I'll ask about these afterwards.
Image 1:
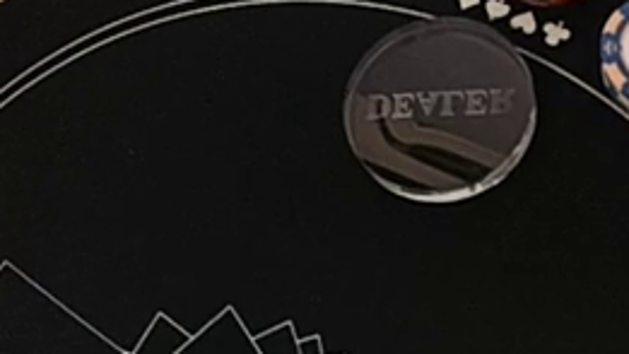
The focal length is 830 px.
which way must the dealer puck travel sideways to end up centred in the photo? left
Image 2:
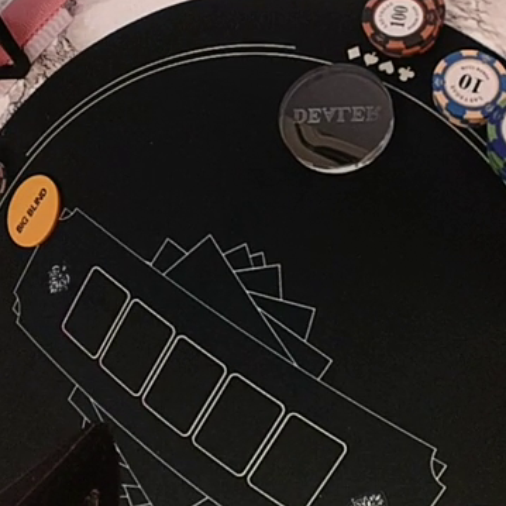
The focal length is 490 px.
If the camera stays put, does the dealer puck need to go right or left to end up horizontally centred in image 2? left
